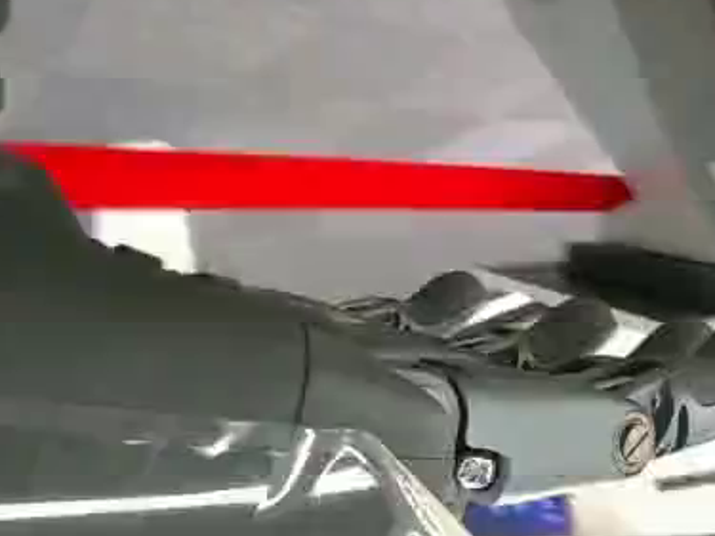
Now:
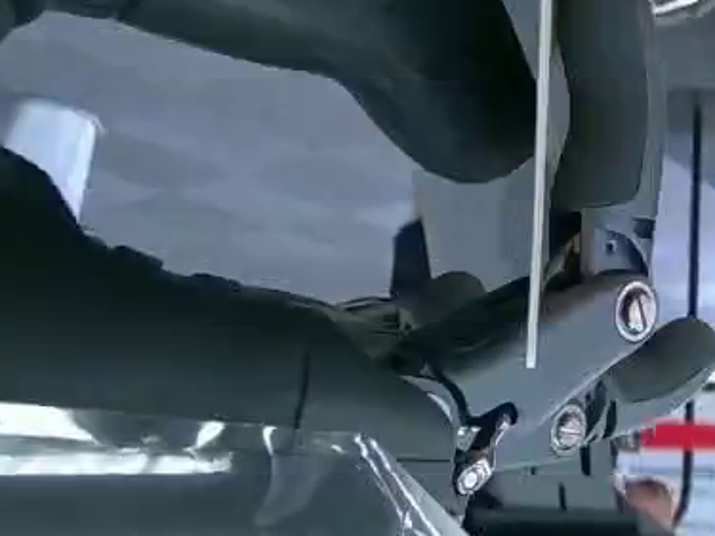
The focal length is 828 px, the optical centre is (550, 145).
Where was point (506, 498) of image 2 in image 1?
out of view
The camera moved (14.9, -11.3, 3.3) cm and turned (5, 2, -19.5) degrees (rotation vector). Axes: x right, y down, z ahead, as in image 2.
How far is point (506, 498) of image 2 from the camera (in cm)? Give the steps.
Same point in image 1: out of view, so can't triangulate
Depth ≈ 88.7 cm
